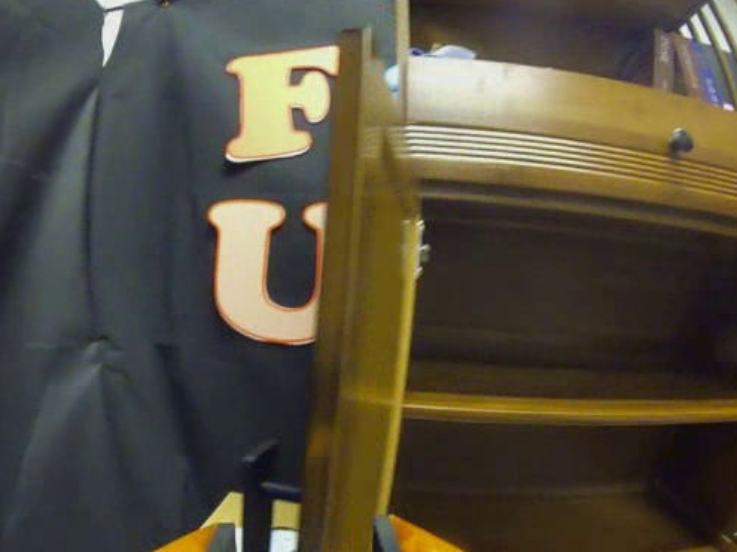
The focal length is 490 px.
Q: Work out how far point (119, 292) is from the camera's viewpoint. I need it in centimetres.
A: roughly 91.5 cm
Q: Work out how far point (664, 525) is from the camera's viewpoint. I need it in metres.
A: roughly 0.585 m
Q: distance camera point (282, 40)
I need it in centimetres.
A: roughly 100.2 cm
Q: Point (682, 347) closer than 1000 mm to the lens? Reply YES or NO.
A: YES
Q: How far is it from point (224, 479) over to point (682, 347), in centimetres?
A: roughly 100.7 cm
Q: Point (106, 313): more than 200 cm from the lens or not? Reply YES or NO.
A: NO
